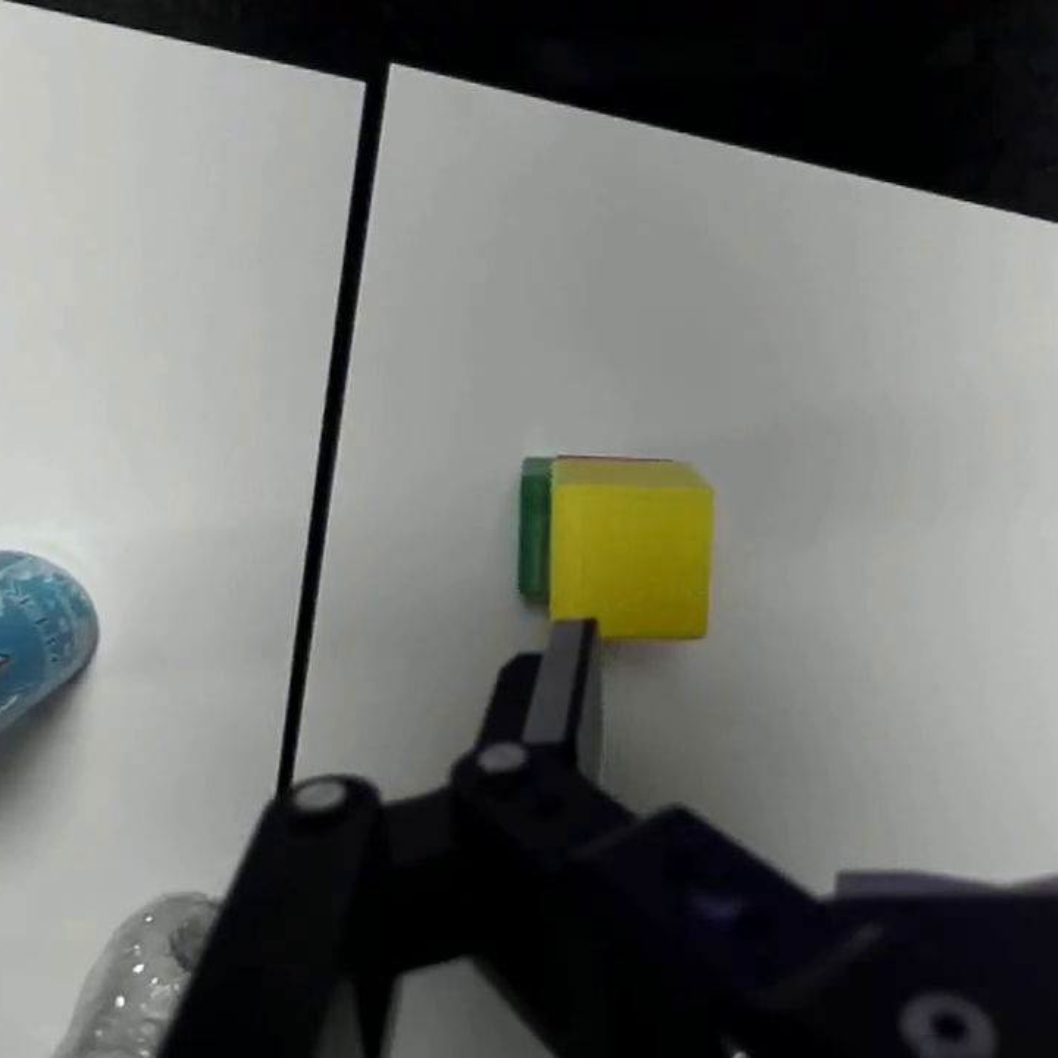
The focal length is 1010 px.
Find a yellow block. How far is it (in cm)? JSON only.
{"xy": [629, 548], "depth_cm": 31.0}
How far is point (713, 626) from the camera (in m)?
0.477
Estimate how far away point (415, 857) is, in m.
0.111
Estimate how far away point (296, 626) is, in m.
0.457
